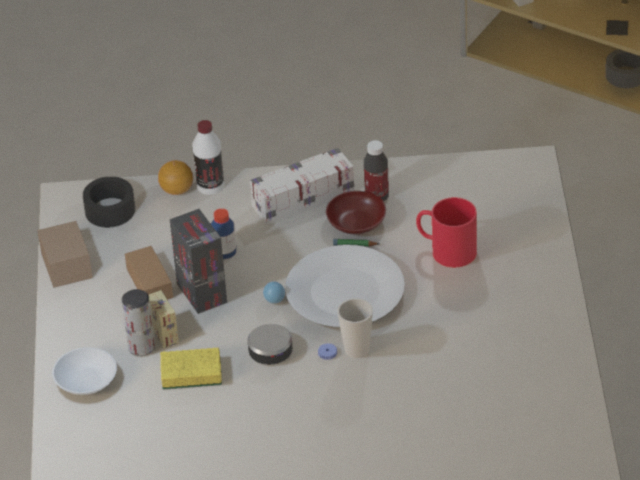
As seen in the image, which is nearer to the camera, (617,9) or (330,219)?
(330,219)

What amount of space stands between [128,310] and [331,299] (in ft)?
1.371

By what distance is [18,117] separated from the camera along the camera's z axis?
6808 millimetres

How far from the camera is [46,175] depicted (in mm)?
6627

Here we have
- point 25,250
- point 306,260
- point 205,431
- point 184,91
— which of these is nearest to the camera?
point 205,431

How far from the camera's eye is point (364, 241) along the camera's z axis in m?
5.092

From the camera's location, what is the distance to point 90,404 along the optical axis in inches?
189.44

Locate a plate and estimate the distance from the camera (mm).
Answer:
[343, 282], 5022 mm

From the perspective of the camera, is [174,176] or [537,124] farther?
[537,124]

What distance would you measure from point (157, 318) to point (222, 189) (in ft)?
1.509

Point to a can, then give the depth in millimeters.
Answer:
(138, 322), 4836 millimeters

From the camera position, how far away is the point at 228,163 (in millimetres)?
6629

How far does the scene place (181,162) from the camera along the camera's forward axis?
17.131 ft

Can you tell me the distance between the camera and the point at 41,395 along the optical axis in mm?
4835

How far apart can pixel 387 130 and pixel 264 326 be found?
187.9cm

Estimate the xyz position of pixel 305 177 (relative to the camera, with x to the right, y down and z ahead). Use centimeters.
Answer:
(-2.9, -12.6, 515.6)

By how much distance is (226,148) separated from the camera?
667.4 centimetres

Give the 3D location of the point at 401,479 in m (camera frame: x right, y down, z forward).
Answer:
(0.147, 0.433, 4.635)

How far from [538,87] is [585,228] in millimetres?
569
